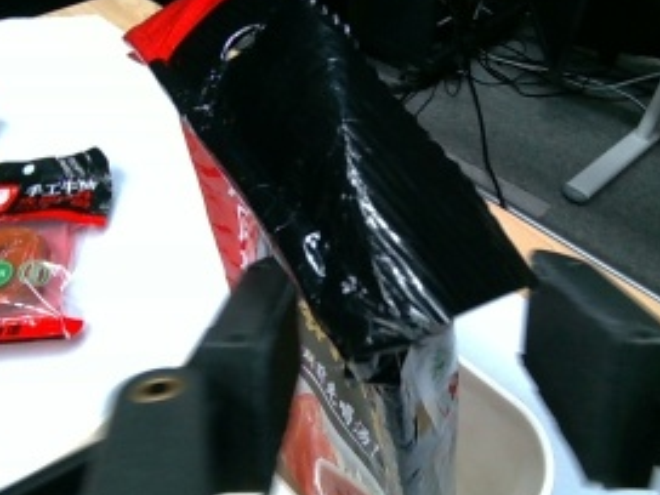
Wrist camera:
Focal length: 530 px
Between the white bin at (510, 474) and the tall black-and-red bag at (340, 168), the greater distance from the camera belongs to the white bin.
In terms of distance to the camera, between pixel (224, 457) and pixel (450, 78) the larger belongs to pixel (450, 78).
The distance from the camera to pixel (602, 112) comes out to 1.599 metres.
